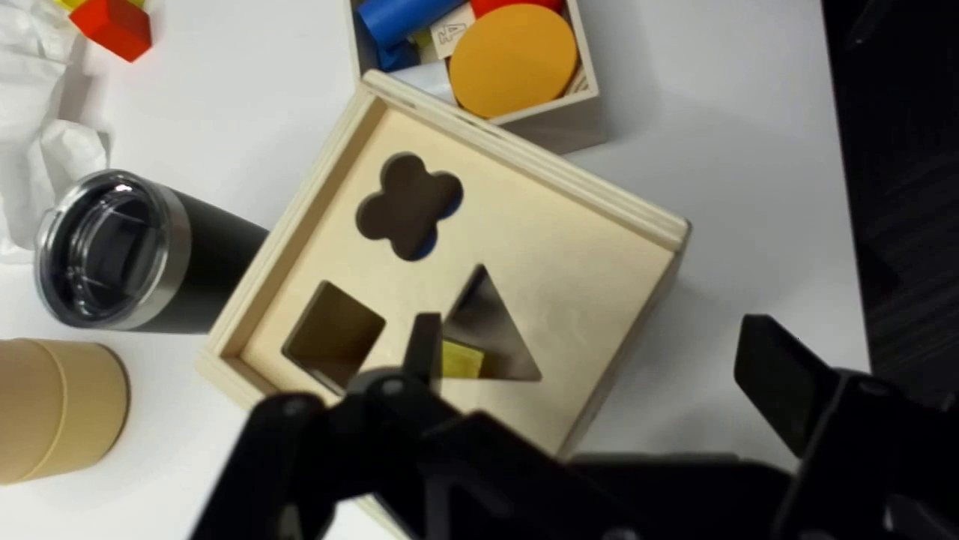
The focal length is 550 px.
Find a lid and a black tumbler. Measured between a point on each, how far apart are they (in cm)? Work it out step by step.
Lid: pixel (581, 262), depth ≈ 19.0 cm
Black tumbler: pixel (217, 258), depth ≈ 25.8 cm
Offset across the image ≈ 15.8 cm
Depth offset = 25.8 − 19.0 = 6.8 cm
Total distance = √(offset across the image² + depth offset²) = √(15.8² + 6.8²) = 17.2 cm
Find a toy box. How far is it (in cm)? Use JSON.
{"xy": [524, 161], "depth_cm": 19.6}
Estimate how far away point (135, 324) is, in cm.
23.9
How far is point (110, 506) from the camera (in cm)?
38.3
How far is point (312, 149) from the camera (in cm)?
38.8
